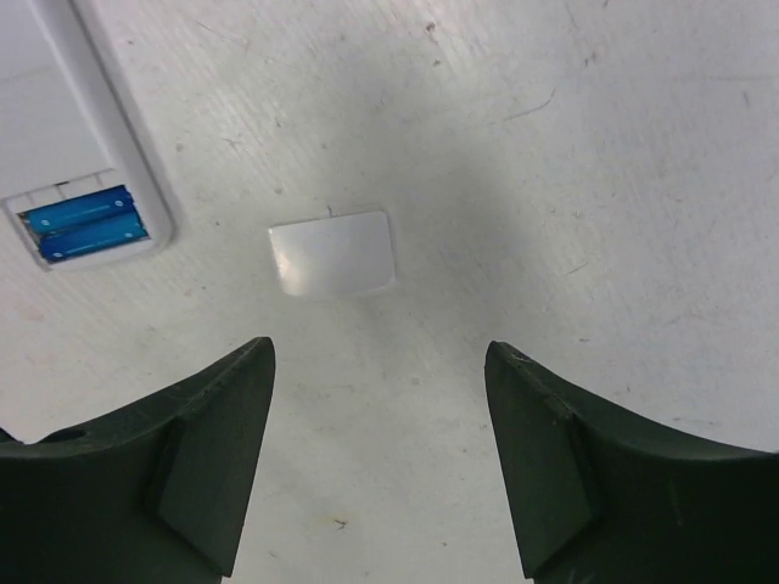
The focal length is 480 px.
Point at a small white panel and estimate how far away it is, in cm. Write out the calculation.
Pixel: (331, 254)
Edge pixels: (276, 268), (393, 249)
Apparent size = √((393 − 276)² + (268 − 249)²) = 119 px
Actual size ≈ 4.9 cm
Depth = focal length × actual size / apparent size = 480 × 4.9 / 119 = 19.8 cm
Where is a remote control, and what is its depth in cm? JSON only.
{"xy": [67, 110], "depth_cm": 15.7}
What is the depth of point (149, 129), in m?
0.17
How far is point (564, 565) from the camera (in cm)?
8.4
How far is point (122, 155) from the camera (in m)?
0.17
